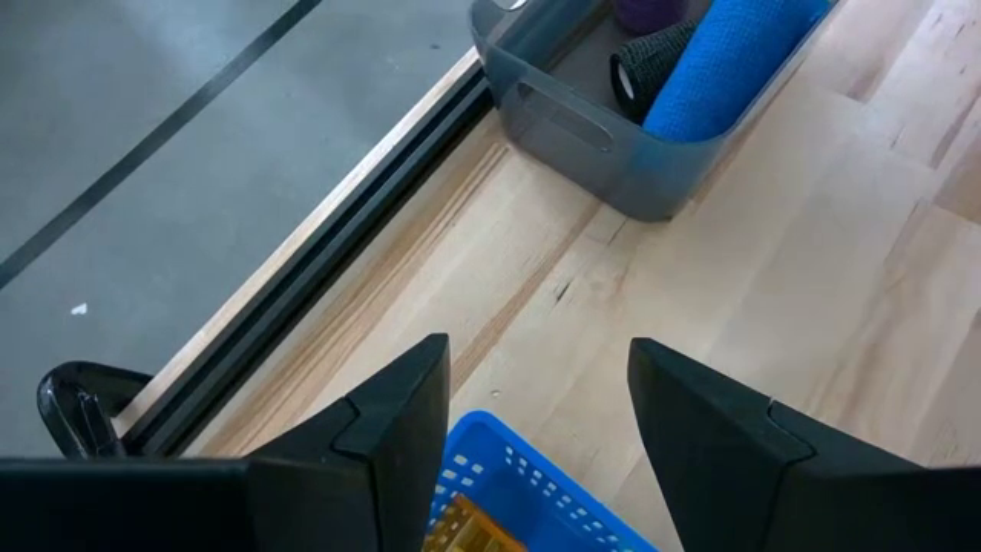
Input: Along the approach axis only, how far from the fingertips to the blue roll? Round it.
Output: 16 centimetres
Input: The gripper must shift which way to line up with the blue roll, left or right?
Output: right
